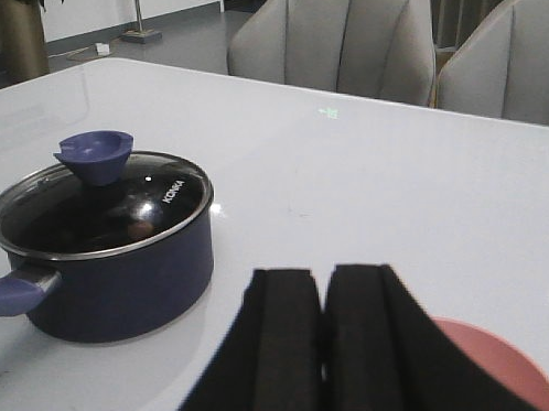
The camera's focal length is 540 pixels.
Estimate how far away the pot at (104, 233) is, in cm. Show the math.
Actual size ≈ 16.7 cm
Edges: (75, 340), (112, 131)
Size in the image = √((112 - 75)² + (340 - 131)²) = 212 px
Depth = focal length × actual size / size in the image = 540 × 16.7 / 212 = 42.5 cm
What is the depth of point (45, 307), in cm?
40.9
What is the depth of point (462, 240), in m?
0.56
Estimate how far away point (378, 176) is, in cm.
68.0
